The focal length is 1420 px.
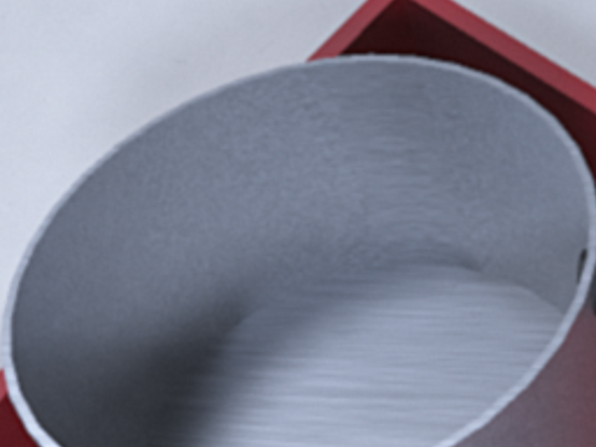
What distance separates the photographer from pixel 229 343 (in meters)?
0.606

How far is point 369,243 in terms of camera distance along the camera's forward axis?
60.5cm

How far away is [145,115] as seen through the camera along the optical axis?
2.591 feet

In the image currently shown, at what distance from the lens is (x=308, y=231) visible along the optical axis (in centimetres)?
59.8

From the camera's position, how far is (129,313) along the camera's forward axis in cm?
56.3

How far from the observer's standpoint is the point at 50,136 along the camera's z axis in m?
0.799

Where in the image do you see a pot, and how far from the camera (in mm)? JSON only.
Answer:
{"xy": [385, 327], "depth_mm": 589}

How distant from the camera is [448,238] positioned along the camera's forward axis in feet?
1.939
